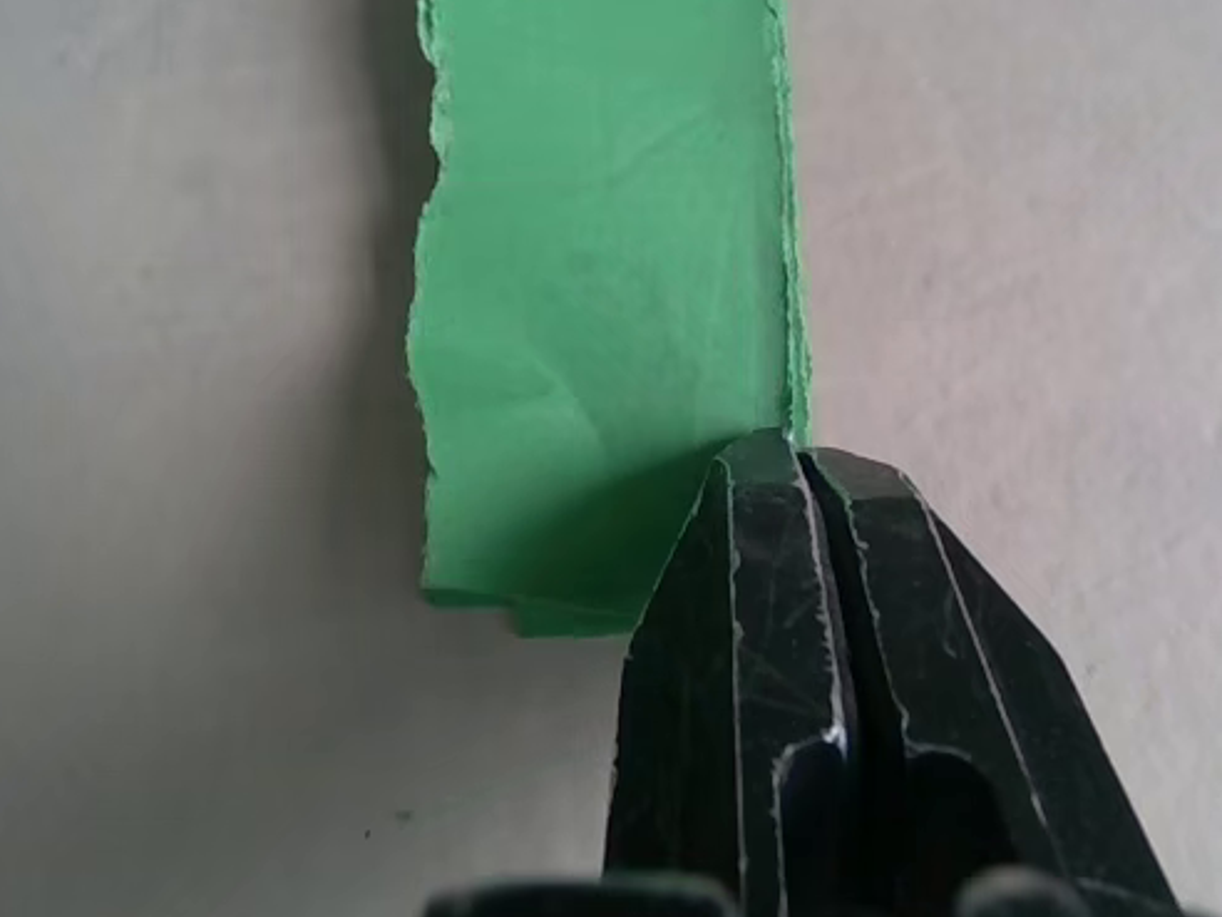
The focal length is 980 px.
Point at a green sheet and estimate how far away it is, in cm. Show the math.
Position in the image: (609, 324)
Edge pixels: (433, 198), (793, 198)
Size in the image = 793 - 433 = 360 px
True size ≈ 3.8 cm
Distance from the camera = focal length * true size / size in the image = 980 * 3.8 / 360 = 10.3 cm
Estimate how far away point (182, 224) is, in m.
0.101
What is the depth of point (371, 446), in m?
0.099
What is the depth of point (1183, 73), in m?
0.114
